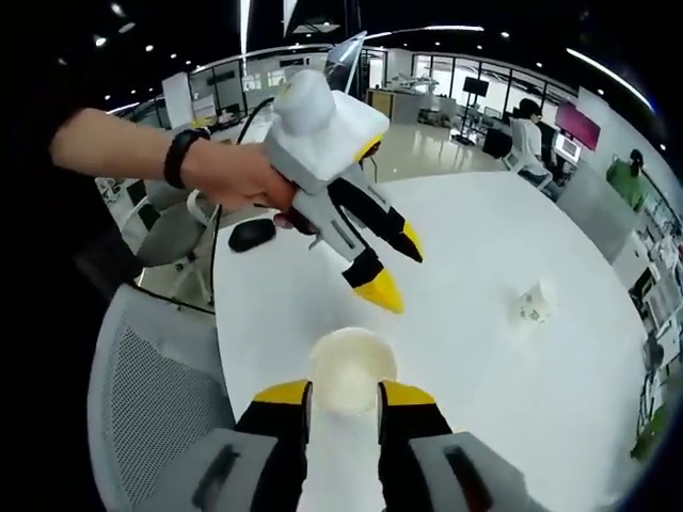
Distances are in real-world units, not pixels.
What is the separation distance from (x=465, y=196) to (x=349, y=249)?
0.543 metres

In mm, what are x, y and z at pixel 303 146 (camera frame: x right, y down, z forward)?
(-25, -83, 127)

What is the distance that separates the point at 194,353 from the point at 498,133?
4.295 meters

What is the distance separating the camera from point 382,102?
3.513 metres

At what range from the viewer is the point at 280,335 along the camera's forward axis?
29.6 centimetres

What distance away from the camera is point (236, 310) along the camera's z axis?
0.321 metres

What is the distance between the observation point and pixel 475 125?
3.341 m

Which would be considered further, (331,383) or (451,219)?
(451,219)

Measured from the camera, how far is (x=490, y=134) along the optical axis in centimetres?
261.2

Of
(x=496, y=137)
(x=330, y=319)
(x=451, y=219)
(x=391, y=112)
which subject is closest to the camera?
(x=330, y=319)

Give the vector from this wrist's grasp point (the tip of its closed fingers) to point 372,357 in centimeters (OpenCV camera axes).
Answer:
(1.5, 1.7, 5.4)

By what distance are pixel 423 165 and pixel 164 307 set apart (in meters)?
2.847

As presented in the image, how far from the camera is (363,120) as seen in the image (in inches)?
4.69

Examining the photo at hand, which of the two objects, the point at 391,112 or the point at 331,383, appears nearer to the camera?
the point at 331,383

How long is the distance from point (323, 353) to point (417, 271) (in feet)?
0.804

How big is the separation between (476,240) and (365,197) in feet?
1.118

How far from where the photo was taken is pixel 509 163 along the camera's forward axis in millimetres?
1417

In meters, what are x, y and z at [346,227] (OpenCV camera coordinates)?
(0.003, -0.036, 0.172)

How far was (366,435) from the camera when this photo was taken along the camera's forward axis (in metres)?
0.209

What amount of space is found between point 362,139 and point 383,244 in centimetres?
29.5

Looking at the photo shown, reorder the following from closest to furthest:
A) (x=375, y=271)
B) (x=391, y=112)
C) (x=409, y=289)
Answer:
(x=375, y=271) < (x=409, y=289) < (x=391, y=112)

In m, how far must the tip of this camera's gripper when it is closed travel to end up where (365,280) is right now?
0.072

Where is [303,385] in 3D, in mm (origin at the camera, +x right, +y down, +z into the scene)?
(-19, 55, 100)

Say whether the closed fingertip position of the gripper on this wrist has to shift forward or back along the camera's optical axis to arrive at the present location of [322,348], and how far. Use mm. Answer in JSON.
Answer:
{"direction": "forward", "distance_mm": 55}

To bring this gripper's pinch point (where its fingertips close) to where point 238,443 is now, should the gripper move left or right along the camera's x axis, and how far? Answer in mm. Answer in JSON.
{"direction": "left", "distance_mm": 44}

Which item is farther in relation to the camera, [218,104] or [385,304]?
[218,104]

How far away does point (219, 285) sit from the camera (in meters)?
0.354
